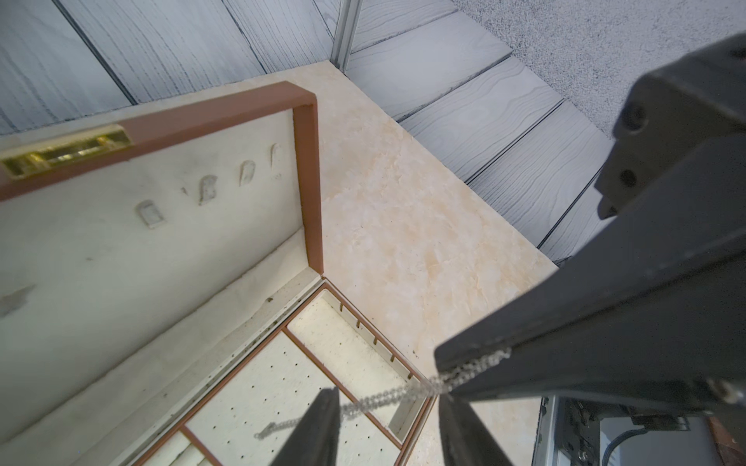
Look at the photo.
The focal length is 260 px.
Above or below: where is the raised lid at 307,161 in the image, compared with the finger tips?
In the image, the raised lid at 307,161 is above the finger tips.
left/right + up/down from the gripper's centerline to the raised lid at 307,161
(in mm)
Shift 51 millimeters left and 54 millimeters up.
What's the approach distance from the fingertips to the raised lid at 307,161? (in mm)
Approximately 126 millimeters.
